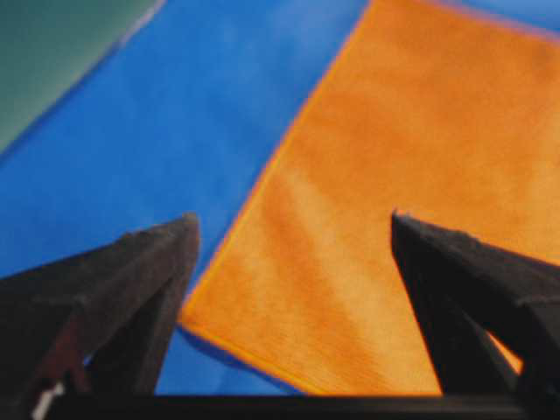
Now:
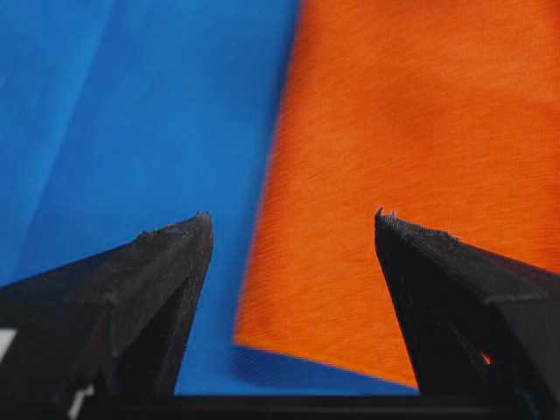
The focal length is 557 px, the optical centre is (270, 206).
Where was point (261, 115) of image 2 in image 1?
hidden
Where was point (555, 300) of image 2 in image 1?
on the gripper
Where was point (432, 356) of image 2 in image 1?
on the gripper
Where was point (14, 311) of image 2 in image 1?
on the gripper
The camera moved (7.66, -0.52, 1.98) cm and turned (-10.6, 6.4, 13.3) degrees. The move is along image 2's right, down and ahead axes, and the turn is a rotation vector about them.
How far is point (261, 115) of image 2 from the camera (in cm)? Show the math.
Match in image 1: hidden, so can't triangulate
Estimated depth: about 27.5 cm
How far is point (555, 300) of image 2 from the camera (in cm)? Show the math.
Match in image 1: it moves with the camera, so can't triangulate
Estimated depth: about 8.1 cm
